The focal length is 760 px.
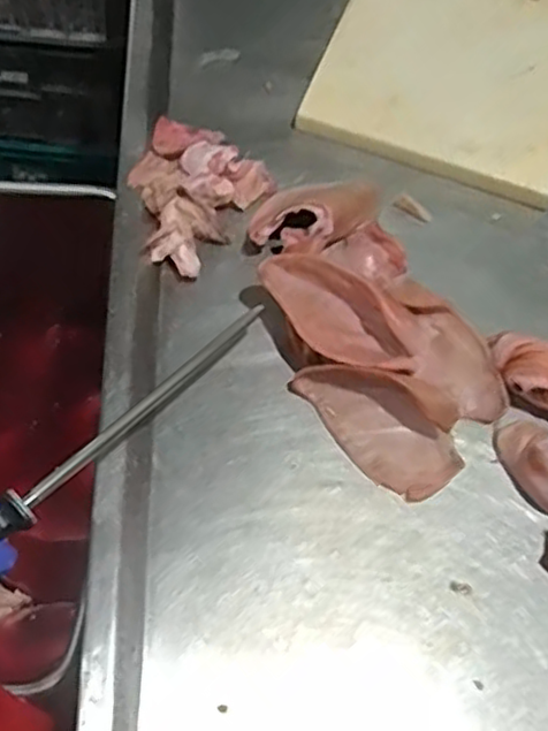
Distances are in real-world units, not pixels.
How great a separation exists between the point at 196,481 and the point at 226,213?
30.2 centimetres

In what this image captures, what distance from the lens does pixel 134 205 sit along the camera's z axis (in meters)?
0.823

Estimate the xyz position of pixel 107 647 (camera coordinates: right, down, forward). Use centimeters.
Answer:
(-14.1, 24.0, 61.9)

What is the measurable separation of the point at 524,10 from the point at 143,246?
559mm

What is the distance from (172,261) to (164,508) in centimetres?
26.4

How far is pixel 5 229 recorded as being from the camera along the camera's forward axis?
1.296 meters

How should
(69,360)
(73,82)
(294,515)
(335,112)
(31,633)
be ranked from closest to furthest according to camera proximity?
1. (294,515)
2. (335,112)
3. (31,633)
4. (69,360)
5. (73,82)

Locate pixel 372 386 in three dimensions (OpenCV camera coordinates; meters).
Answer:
(0.092, 0.022, 0.743)

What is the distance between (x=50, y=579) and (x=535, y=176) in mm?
819

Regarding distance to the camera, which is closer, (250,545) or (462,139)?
(250,545)

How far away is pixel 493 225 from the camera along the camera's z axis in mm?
884

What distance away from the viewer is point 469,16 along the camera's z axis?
3.241ft

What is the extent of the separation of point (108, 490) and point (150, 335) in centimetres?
17.1

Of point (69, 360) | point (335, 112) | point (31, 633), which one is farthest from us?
point (69, 360)

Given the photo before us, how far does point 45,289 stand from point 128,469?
0.686 m

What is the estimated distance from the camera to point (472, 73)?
0.947 metres

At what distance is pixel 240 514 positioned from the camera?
2.300 feet

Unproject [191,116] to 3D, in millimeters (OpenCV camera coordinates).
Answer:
(-97, -281, 907)

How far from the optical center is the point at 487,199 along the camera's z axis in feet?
2.921

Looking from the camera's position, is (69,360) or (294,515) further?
(69,360)

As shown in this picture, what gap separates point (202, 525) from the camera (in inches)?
27.14

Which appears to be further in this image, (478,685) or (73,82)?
(73,82)

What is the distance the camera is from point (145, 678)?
620mm
